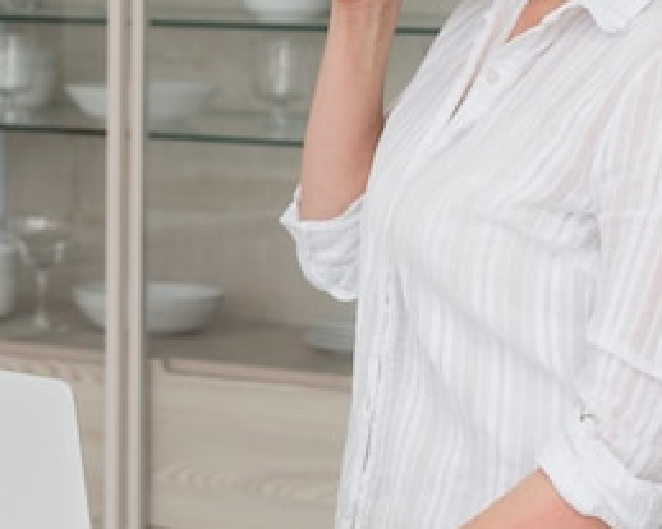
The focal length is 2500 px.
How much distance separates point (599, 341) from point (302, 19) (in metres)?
1.71

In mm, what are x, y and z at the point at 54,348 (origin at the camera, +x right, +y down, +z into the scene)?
(-399, 123, 3613)

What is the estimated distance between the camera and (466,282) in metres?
1.87

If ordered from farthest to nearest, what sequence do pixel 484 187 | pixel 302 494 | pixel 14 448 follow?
pixel 302 494
pixel 484 187
pixel 14 448

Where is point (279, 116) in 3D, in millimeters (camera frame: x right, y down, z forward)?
(-70, -204, 3448)

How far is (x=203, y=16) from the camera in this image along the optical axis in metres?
3.45

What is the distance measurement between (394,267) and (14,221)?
1876 mm

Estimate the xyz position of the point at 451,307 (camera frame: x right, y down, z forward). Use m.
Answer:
(0.09, 0.03, 1.90)

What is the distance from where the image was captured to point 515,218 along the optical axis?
1851 millimetres

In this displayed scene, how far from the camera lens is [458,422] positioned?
6.33ft

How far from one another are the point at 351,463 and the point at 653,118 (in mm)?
412

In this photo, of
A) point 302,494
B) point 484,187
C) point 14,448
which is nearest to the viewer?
point 14,448

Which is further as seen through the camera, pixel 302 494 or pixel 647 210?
pixel 302 494

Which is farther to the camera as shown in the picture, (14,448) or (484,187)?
(484,187)

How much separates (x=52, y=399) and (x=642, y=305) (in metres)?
0.46

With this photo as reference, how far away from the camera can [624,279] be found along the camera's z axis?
5.77 ft

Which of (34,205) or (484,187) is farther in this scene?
(34,205)

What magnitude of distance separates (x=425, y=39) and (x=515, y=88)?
1418mm

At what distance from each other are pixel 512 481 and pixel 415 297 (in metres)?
0.16

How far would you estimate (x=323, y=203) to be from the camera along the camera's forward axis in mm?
2142

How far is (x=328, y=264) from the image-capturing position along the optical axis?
2.16m

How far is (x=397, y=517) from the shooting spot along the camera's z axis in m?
1.98

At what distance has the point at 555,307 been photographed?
6.05 feet
